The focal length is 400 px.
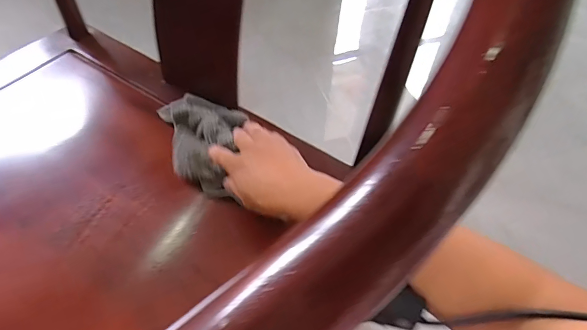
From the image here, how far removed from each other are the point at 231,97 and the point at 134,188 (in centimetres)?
16.2

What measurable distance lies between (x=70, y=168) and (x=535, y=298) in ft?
1.63

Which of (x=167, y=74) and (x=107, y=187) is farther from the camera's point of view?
(x=167, y=74)

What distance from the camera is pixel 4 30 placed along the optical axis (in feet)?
4.59

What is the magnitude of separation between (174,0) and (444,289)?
42.1cm

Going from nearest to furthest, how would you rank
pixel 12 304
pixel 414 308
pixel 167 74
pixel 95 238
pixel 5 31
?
pixel 414 308 → pixel 12 304 → pixel 95 238 → pixel 167 74 → pixel 5 31

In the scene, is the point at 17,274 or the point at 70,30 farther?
the point at 70,30

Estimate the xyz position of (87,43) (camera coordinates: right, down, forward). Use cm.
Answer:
(-32.1, -19.0, 62.4)

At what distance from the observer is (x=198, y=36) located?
0.48 m

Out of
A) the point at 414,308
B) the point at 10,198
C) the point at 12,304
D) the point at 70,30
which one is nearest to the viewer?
the point at 414,308

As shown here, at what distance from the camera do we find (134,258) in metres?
0.40

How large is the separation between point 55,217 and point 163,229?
0.412 ft

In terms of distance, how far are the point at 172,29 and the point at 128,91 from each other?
0.410ft

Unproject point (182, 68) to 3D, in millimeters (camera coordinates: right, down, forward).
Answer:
(-148, -128, 532)

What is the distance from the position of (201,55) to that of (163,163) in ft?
0.46

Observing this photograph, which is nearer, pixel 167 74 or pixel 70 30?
pixel 167 74

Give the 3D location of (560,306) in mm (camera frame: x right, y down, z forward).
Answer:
(182, 97, 269)

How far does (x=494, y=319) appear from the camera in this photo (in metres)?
0.29

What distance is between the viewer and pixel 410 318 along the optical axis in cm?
31.5

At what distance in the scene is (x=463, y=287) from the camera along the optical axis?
0.31 meters

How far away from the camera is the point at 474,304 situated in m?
0.30

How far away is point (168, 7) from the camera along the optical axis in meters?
0.48

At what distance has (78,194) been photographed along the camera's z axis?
46.2 cm
